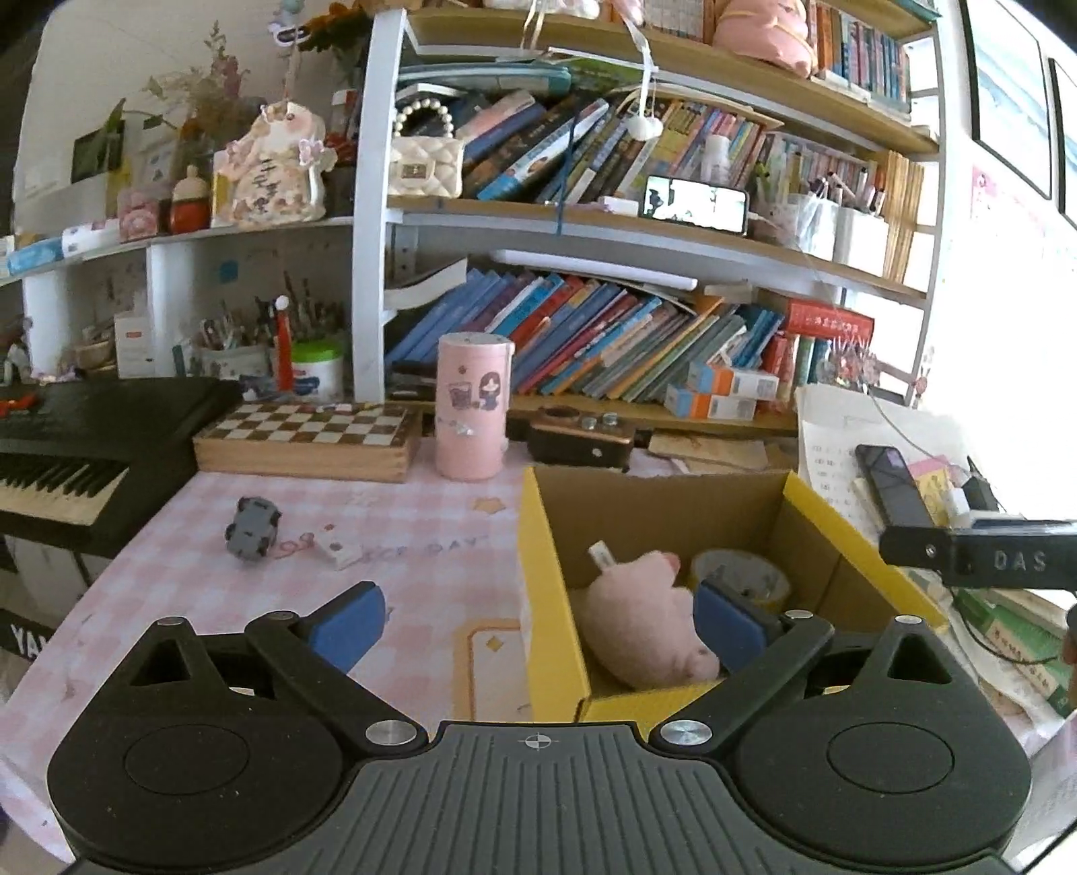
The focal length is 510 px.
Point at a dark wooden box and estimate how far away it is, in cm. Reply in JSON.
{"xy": [579, 438], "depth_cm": 61.4}
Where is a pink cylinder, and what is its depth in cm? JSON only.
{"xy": [472, 404], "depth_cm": 54.4}
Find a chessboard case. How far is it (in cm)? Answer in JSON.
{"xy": [307, 431], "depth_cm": 55.8}
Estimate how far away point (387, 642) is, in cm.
34.1
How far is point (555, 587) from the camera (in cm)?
24.7
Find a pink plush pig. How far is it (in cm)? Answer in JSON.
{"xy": [640, 626], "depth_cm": 30.2}
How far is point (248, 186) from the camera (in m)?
0.51
